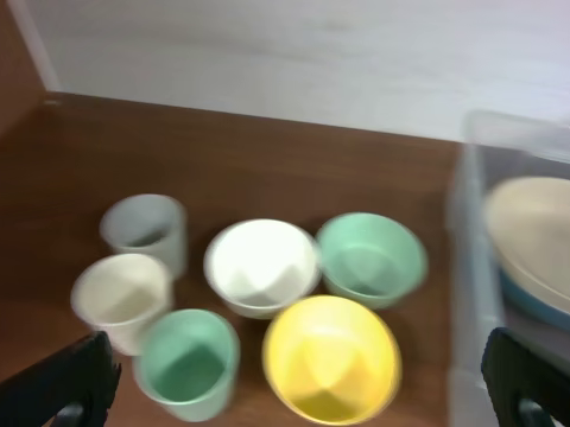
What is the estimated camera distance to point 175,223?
0.426 meters

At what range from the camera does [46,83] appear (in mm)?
732

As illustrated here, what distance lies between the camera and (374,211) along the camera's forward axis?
0.539 m

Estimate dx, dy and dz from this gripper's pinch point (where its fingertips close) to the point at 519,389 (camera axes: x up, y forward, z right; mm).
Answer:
(-4, -16, 46)

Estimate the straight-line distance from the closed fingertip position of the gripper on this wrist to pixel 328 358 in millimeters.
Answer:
312

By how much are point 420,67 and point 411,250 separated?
1.049ft

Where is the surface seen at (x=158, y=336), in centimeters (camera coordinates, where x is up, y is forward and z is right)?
(-10.3, 32.7, -10.5)

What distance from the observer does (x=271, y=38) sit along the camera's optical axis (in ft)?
1.990

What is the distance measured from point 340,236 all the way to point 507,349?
0.391 m

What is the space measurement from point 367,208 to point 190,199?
25.0 centimetres

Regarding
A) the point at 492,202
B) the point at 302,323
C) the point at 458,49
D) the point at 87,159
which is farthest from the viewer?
the point at 87,159

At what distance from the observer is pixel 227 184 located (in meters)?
0.573

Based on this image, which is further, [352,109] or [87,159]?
[352,109]

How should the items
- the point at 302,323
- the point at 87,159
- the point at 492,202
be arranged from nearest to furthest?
the point at 302,323, the point at 492,202, the point at 87,159

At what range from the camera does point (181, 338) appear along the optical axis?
0.345 meters

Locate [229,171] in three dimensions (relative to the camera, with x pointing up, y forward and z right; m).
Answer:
(0.064, 0.595, -0.084)

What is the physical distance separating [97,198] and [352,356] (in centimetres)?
39.9

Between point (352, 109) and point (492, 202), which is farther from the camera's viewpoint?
point (352, 109)

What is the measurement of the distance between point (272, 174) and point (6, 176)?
1.261 ft

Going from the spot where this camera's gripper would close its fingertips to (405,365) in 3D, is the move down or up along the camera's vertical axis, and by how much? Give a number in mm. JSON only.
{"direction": "down", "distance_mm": 121}

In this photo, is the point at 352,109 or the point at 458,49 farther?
the point at 352,109

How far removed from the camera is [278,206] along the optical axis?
543mm

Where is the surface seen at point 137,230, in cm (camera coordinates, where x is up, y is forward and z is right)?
(-1.9, 43.7, -16.4)

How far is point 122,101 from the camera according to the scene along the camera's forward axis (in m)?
0.729

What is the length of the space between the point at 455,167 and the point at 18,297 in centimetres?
62.2

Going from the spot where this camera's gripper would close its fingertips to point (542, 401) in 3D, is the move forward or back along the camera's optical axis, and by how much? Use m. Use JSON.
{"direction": "back", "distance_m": 0.023}

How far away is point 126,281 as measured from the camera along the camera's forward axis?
39.1 cm
